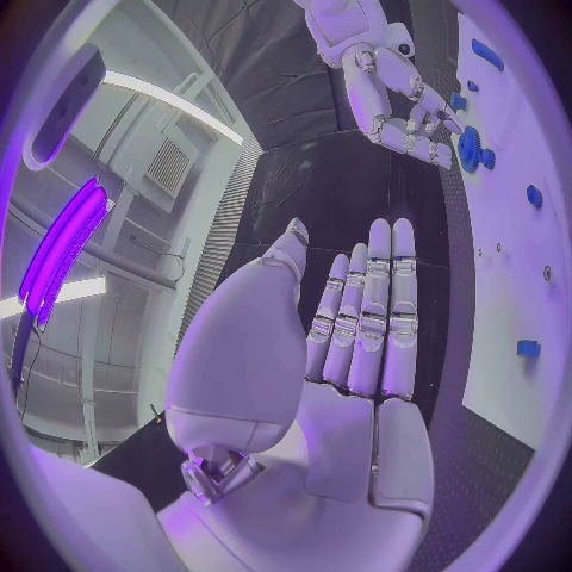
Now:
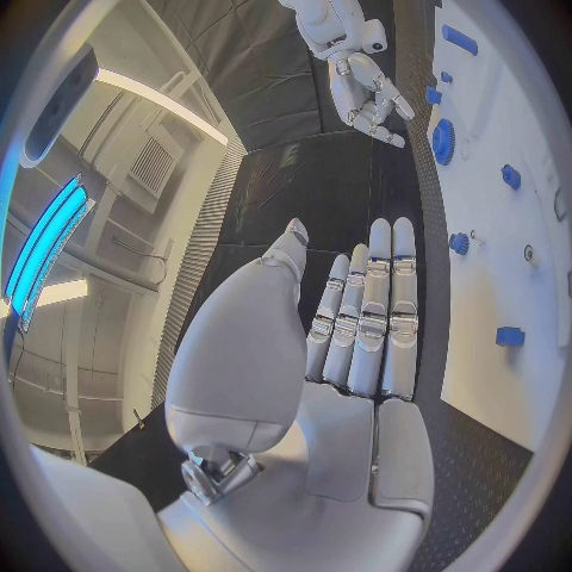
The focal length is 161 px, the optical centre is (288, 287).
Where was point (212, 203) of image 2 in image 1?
[229, 202]
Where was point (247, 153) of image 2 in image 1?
[263, 152]
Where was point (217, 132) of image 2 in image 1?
[232, 132]
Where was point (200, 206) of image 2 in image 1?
[217, 206]
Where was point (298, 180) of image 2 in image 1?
[315, 179]
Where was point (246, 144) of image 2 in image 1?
[261, 143]
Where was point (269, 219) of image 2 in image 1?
[287, 219]
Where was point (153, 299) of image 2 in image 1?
[170, 296]
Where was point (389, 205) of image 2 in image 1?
[407, 205]
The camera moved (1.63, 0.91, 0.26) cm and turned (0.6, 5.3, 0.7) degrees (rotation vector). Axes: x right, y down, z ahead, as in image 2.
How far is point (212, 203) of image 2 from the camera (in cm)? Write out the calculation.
Same point in image 1: (229, 202)
Lens distortion: too large to triangulate
Depth by eye ≈ 123.2 cm
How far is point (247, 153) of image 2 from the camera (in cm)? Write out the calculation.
Same point in image 1: (263, 152)
Lens distortion: too large to triangulate
Depth by eye ≈ 123.0 cm
